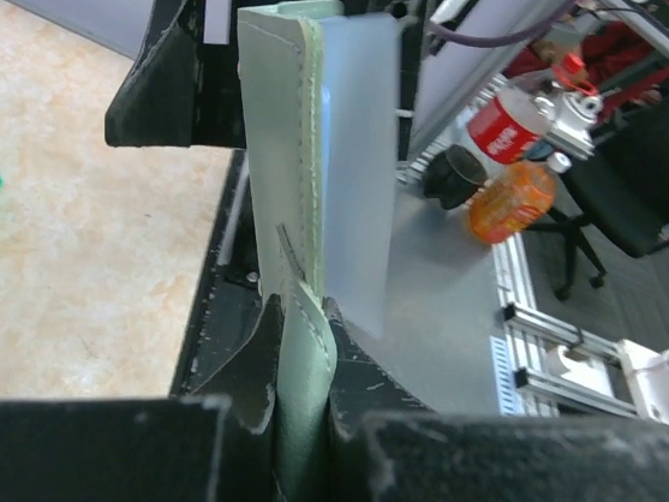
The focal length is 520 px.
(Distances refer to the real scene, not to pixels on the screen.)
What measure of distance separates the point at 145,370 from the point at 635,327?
2.904 meters

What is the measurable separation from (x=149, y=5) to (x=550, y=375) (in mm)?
870

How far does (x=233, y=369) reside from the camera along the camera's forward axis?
0.306 feet

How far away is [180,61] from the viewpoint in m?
0.221

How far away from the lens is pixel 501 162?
890mm

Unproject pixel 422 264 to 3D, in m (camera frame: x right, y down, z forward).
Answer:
(0.146, 0.023, 0.885)

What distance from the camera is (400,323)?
0.787 metres

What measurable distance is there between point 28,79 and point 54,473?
2.607 ft

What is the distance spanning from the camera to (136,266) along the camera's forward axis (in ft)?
2.008

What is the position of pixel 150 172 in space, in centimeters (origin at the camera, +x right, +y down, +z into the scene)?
(-25.4, -10.8, 69.8)

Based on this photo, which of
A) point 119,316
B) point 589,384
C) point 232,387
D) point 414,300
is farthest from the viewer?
point 589,384

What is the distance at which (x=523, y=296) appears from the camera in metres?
0.983

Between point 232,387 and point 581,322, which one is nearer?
point 232,387

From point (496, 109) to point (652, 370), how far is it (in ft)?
1.802

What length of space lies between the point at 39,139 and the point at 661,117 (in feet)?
8.780

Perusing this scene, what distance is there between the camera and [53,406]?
1.33 inches

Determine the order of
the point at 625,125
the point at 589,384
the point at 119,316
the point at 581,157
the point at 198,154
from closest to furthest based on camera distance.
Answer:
the point at 119,316 → the point at 198,154 → the point at 589,384 → the point at 581,157 → the point at 625,125

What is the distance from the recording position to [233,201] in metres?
0.747

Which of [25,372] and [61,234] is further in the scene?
[61,234]

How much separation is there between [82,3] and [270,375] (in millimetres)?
897

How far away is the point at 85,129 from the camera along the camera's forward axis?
680 millimetres

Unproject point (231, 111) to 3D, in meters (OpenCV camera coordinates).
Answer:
(-0.051, -0.069, 0.253)

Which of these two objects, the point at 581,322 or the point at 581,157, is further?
the point at 581,322
